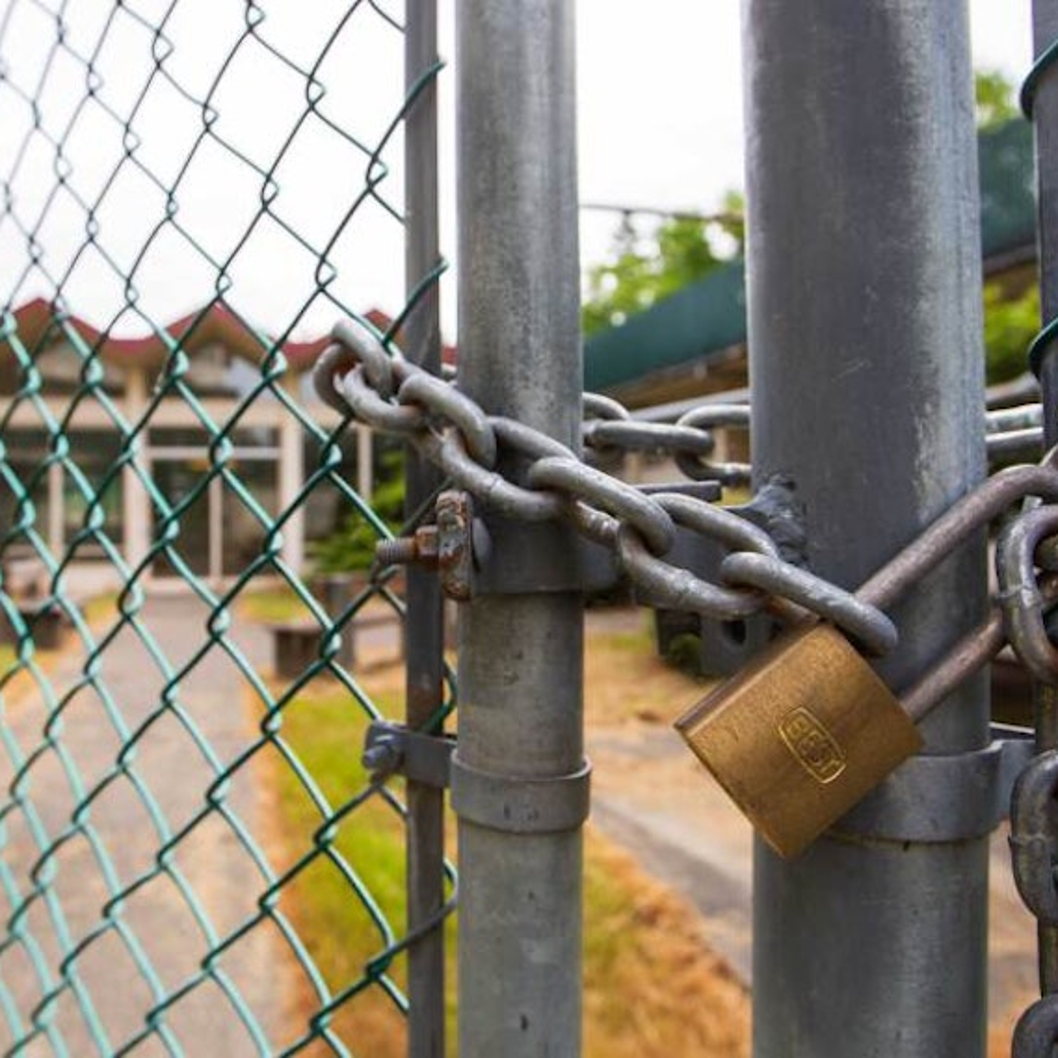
measured depth of the brass padlock located at (828, 709):
0.353 meters
estimated depth of the metal clamp on post located at (521, 798):
0.455 meters
depth of the spot at (750, 744):
0.360 meters
greater camera distance (the spot at (558, 409), the spot at (930, 811)):
the spot at (558, 409)
